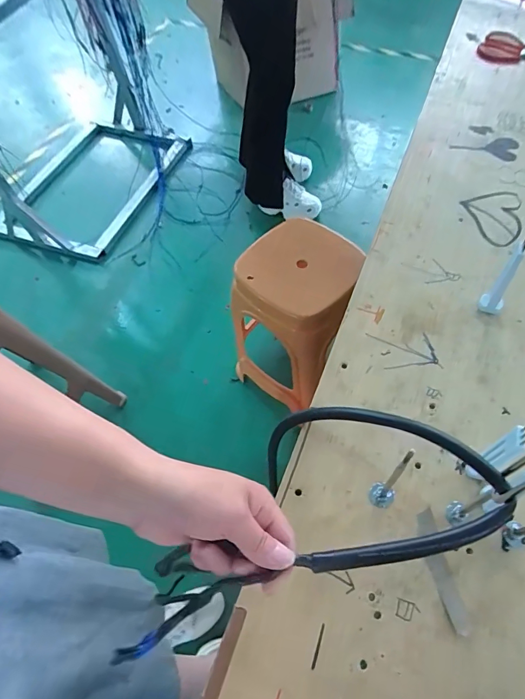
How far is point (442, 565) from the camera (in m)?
0.390
